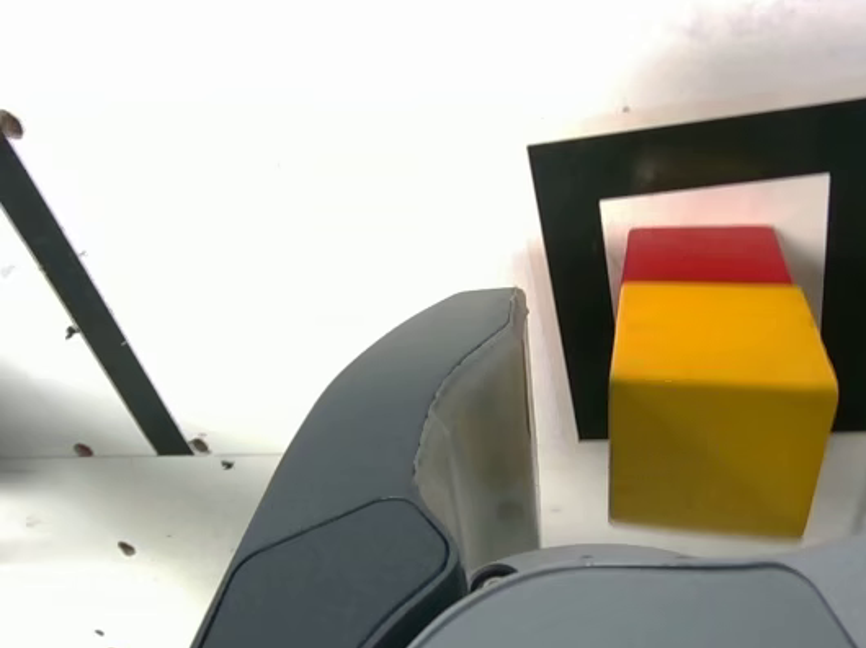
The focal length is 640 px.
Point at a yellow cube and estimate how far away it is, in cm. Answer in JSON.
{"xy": [718, 403], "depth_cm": 11.7}
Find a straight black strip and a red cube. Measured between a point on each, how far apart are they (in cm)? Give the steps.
Straight black strip: at (82, 322), depth ≈ 24.6 cm
Red cube: at (705, 253), depth ≈ 16.5 cm
Gap across the image ≈ 21.8 cm
Depth gap = 24.6 - 16.5 = 8.1 cm
Distance = sqrt(gap across the image^2 + depth gap^2) = sqrt(21.8^2 + 8.1^2) = 23.3 cm
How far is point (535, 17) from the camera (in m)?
0.16
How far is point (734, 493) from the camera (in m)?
0.12
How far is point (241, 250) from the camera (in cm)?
21.4
